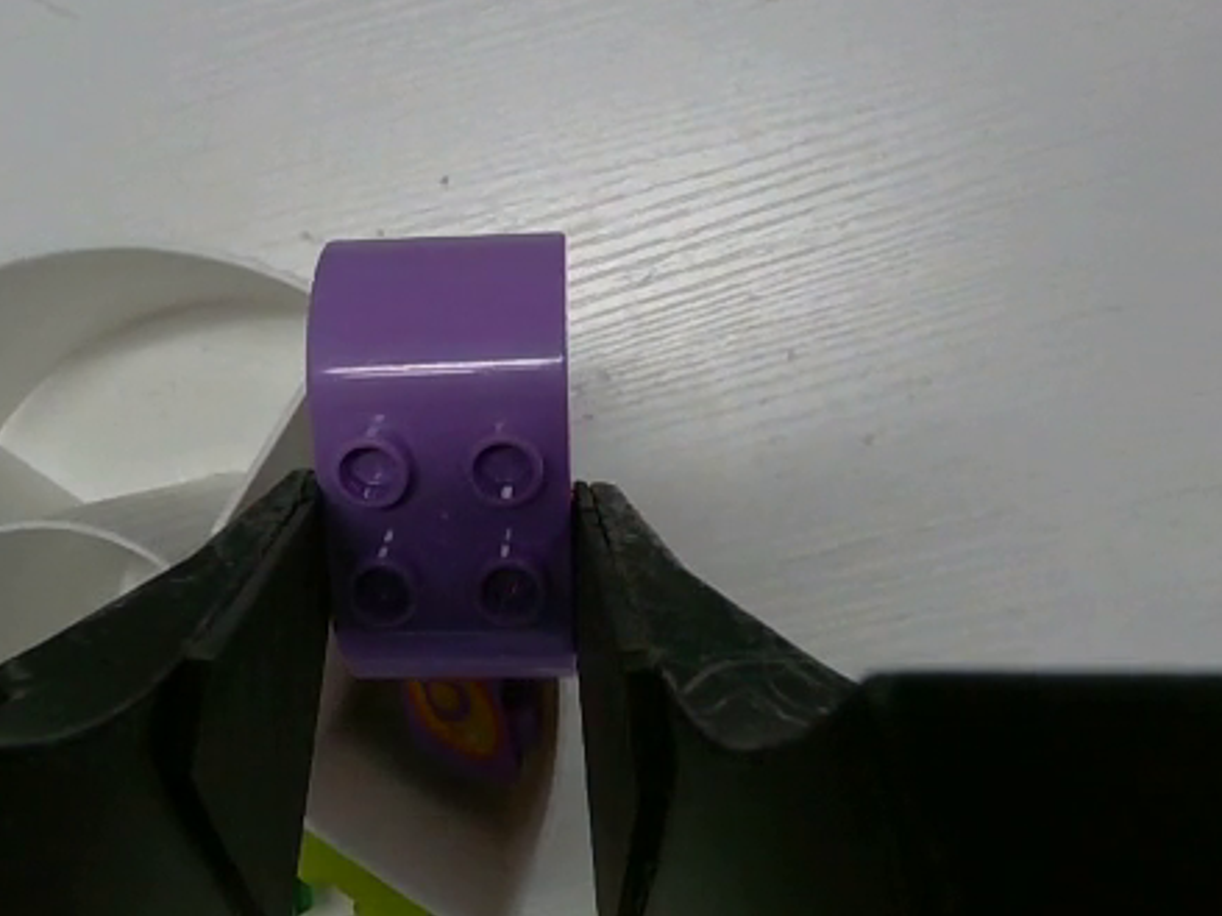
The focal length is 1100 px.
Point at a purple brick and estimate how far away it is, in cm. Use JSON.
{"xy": [438, 371], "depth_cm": 13.0}
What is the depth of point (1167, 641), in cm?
25.5
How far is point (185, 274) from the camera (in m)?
0.197
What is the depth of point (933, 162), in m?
0.262
